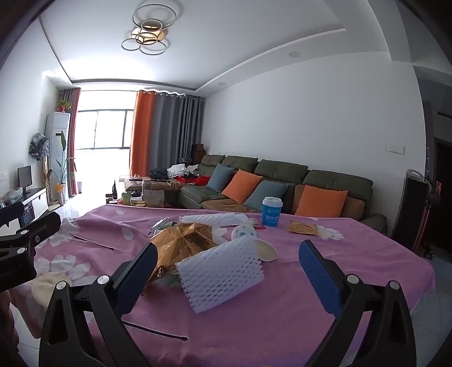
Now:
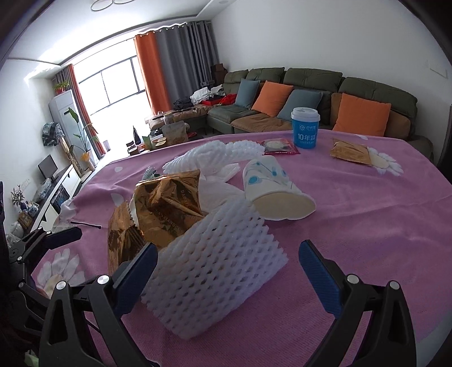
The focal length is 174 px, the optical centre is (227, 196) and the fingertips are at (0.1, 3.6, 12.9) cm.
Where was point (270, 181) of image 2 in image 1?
[253, 235]
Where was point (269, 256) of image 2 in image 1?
[255, 272]
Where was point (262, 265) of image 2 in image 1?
[250, 276]
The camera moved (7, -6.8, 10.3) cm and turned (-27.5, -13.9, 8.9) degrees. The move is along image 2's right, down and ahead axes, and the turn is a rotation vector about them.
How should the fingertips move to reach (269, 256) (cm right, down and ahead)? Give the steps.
Match in image 1: (255, 272)
Lens distortion: small
Corrected for the turn = (255, 272) rotated by (27.5, 13.9, -8.9) degrees = (303, 178)
Disparity in y = 178 - 256 = -78 px
Pixels from centre = 178 - 196 = -18 px
Depth = (focal length × move down - pixels from centre × move ahead) / disparity = (174 × (-6.8) - (-18) × 10.3) / (-78) = (-1183.2 - (-185.4)) / (-78) = -997.8 / (-78) = 12.8 cm
Right of the camera ≈ 3.3 cm
Down from the camera ≈ 4.7 cm
From the fingertips = (right, down, depth) - fingertips = (3.3, 4.7, 12.8) - (0.1, 3.6, 12.9) = (3.2, 1.1, -0.1) cm
Between the fingers? maybe
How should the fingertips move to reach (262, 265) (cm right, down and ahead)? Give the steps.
Match in image 1: (250, 276)
Lens distortion: small
Corrected for the turn = (250, 276) rotated by (27.5, 13.9, -8.9) degrees = (297, 182)
Disparity in y = 182 - 265 = -83 px
Pixels from centre = 182 - 196 = -14 px
Depth = (focal length × move down - pixels from centre × move ahead) / disparity = (174 × (-6.8) - (-14) × 10.3) / (-83) = (-1183.2 - (-144.2)) / (-83) = -1039 / (-83) = 12.5 cm
Right of the camera ≈ 2.7 cm
Down from the camera ≈ 5.4 cm
From the fingertips = (right, down, depth) - fingertips = (2.7, 5.4, 12.5) - (0.1, 3.6, 12.9) = (2.6, 1.8, -0.4) cm
Between the fingers? maybe
